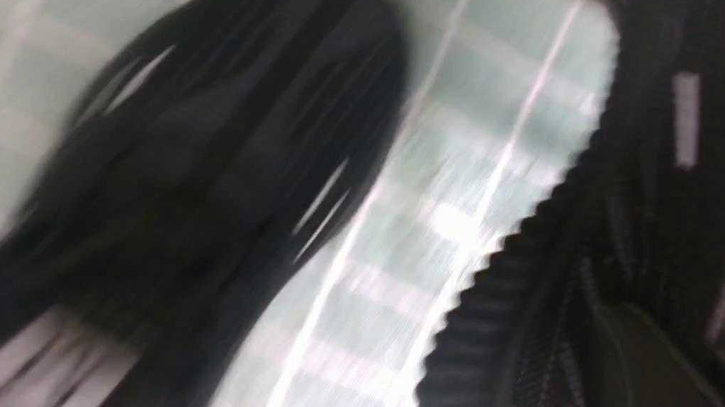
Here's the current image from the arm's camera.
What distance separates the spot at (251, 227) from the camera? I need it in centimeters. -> It's 24.5 centimeters away.
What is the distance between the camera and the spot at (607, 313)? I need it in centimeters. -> The spot at (607, 313) sits about 9.9 centimeters away.
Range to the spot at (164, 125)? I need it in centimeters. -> That's 23.9 centimeters.
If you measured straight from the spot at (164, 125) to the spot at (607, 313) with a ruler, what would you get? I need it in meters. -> I'd say 0.184 meters.
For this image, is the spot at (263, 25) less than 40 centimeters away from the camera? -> Yep
